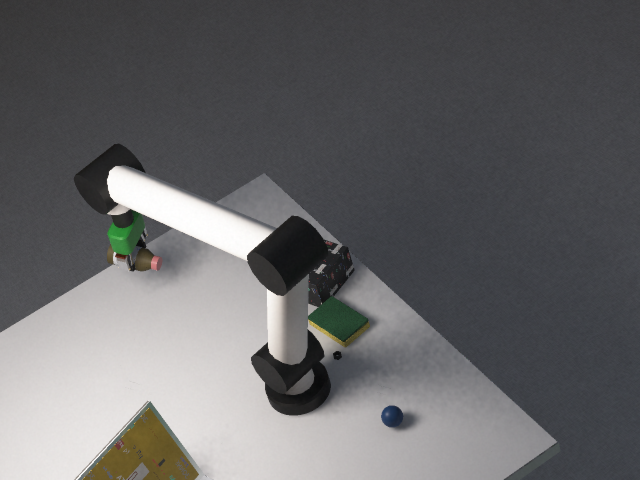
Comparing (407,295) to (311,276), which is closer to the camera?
(311,276)

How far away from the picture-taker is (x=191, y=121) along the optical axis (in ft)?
16.902

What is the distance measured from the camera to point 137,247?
3399 mm

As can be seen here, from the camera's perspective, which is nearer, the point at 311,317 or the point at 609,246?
the point at 311,317

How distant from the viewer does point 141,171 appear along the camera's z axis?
3.144m

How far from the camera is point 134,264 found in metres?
3.386

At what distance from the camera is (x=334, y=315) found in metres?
3.304

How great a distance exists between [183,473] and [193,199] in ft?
1.738

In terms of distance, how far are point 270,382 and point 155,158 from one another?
2.039 metres

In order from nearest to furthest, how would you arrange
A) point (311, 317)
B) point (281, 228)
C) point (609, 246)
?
point (281, 228), point (311, 317), point (609, 246)

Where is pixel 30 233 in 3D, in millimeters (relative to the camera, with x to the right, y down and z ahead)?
(-893, -20, 4931)

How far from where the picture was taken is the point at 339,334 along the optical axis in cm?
326.2

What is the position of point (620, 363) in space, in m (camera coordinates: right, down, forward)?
(0.762, 0.313, 4.056)

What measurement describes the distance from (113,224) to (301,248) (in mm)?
650

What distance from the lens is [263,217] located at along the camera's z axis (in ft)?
11.822

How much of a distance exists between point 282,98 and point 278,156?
0.923 feet

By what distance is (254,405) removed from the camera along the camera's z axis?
126.33 inches
